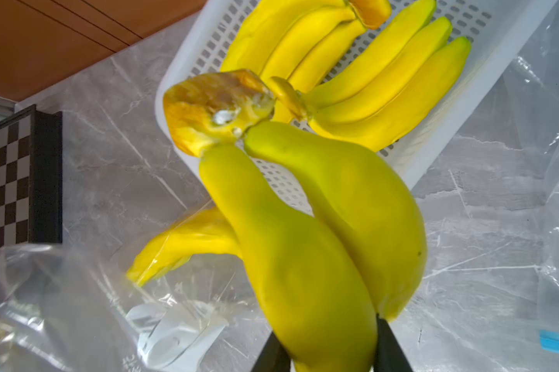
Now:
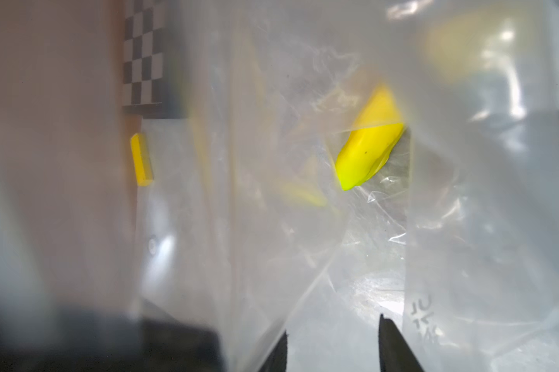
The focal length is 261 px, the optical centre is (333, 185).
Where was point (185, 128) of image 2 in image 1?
[56, 301]
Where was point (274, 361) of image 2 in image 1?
on the gripper
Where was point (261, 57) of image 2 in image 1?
[120, 231]
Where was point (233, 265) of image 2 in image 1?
out of view
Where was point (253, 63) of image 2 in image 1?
[114, 237]
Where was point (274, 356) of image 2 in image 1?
on the gripper
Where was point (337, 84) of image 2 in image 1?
hidden
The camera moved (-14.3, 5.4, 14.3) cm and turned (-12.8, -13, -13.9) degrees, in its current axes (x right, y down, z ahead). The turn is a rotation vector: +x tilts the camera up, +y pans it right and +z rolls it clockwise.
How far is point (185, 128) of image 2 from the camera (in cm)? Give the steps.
Match in image 1: (56, 301)
Lens distortion: small, but non-square pixels can throw off triangulation
Depth: about 43.6 cm
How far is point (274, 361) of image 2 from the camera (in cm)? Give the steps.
Match in image 1: it moves with the camera, so can't triangulate
Depth: about 7.6 cm
